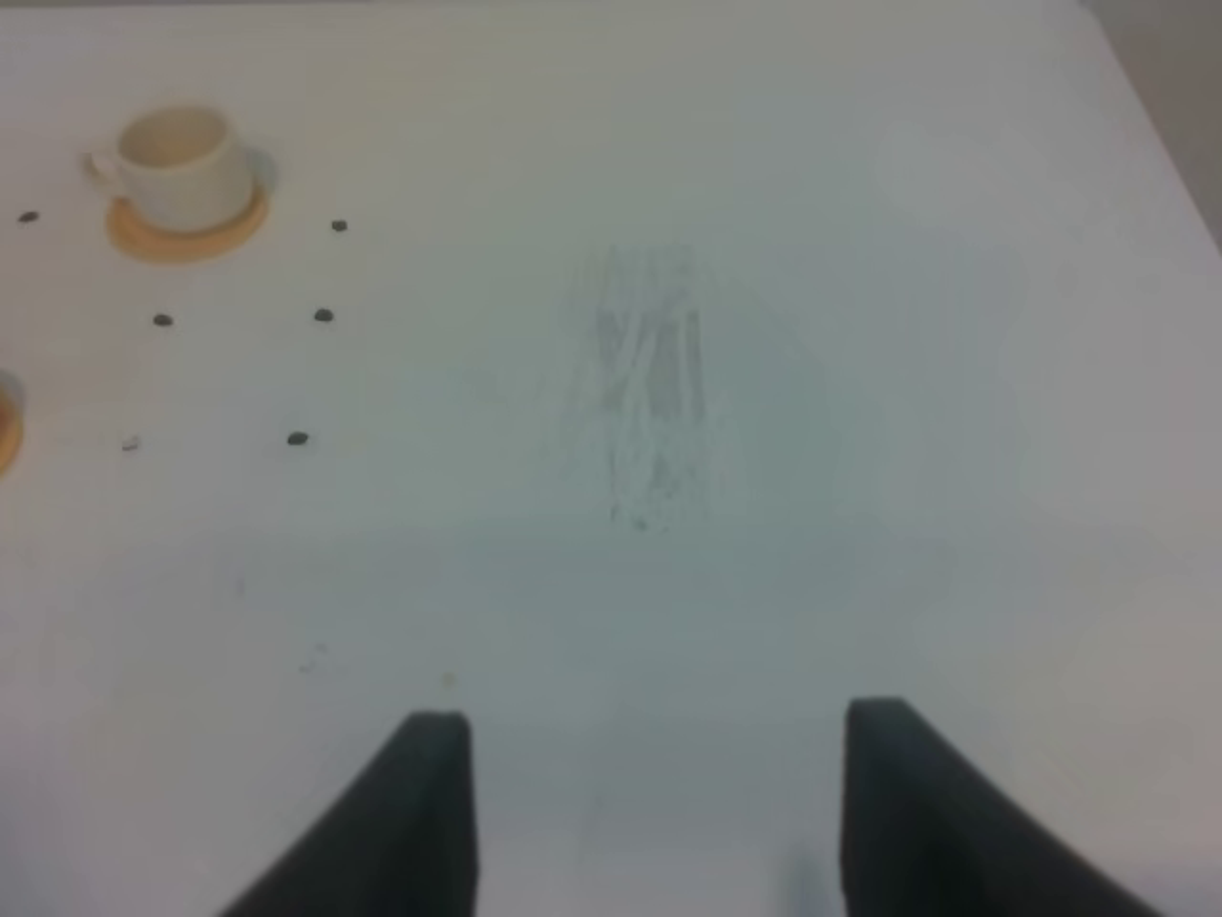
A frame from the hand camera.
Tell me the coordinates of the white teacup in the camera's frame of reference, where the axes are x right, y down, z forward, in inches.
=> (-7.9, -5.4, 21.3)
How many inches is the handle from the camera along each axis? The axes are x right, y down, z forward; give signed x, y, z.
=> (-9.2, -5.3, 21.1)
